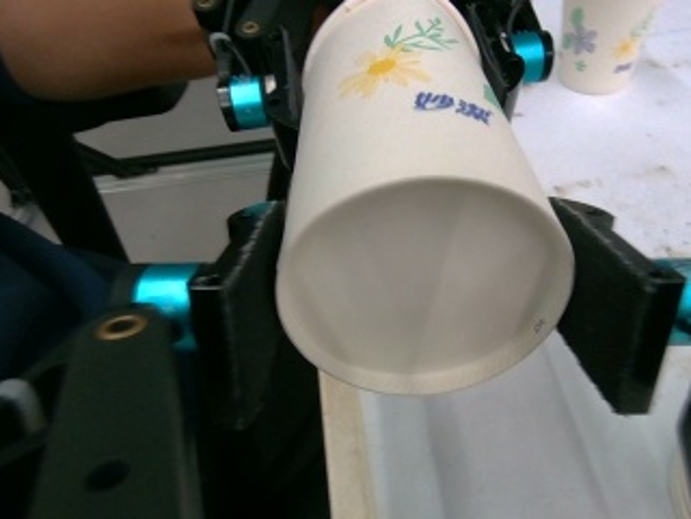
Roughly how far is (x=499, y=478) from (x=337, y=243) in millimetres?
146

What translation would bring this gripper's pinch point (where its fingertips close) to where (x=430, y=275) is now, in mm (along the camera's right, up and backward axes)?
(-2, 4, 31)

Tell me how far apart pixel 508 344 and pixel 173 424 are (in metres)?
0.062

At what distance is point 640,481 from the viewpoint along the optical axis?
16.7 cm

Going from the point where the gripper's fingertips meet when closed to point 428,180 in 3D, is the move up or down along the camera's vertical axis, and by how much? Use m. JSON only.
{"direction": "up", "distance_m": 0.018}

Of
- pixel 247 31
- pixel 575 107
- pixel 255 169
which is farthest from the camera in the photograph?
pixel 255 169

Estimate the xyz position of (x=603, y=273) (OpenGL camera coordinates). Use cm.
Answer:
(4.4, -0.2, -7.7)

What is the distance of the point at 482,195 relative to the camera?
0.233 feet

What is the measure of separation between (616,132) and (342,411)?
267 millimetres

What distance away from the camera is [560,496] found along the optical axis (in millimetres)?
169

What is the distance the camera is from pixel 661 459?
17.1cm

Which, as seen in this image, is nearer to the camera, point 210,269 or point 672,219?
point 210,269

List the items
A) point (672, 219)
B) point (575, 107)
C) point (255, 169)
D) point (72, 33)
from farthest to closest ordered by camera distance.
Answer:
point (255, 169), point (575, 107), point (72, 33), point (672, 219)

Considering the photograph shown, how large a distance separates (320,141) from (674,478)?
6.94 inches

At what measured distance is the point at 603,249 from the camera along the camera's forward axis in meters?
0.077

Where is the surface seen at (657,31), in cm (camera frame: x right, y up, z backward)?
(28.7, 21.0, -40.9)

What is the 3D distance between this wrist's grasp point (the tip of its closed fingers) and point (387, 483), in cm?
10.8

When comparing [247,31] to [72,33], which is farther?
[72,33]

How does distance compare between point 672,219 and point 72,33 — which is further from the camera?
point 72,33

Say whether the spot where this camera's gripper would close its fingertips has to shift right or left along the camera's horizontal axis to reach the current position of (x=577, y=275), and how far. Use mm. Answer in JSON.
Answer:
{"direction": "right", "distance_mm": 27}

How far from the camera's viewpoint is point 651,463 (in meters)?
0.171

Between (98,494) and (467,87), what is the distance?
0.084m

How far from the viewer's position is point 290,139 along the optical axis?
5.45 inches

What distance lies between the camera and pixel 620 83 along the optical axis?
0.343 metres

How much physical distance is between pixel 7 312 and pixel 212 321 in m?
0.262

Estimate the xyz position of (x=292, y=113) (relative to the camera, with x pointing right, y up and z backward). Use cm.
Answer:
(-1.5, 4.2, -13.6)

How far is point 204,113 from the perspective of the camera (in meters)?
1.768
